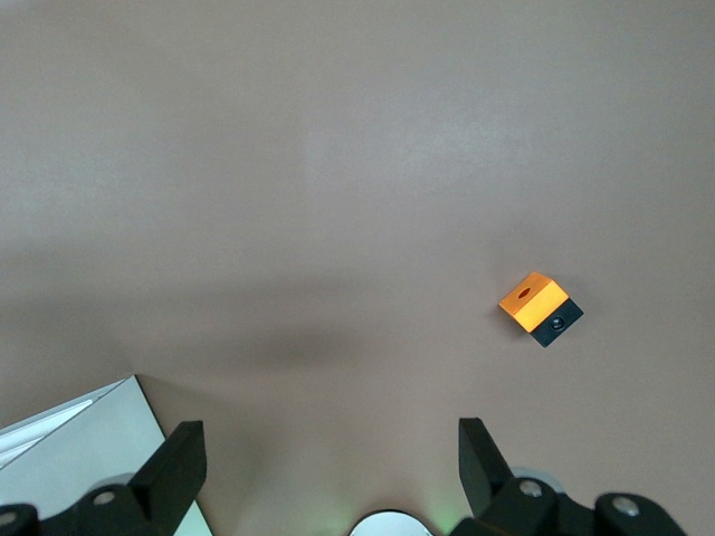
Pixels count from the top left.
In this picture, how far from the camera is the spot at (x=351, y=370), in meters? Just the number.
0.678

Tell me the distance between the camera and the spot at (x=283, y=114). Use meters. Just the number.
0.621

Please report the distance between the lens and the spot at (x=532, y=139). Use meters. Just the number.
0.614

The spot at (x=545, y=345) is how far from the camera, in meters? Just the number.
0.584

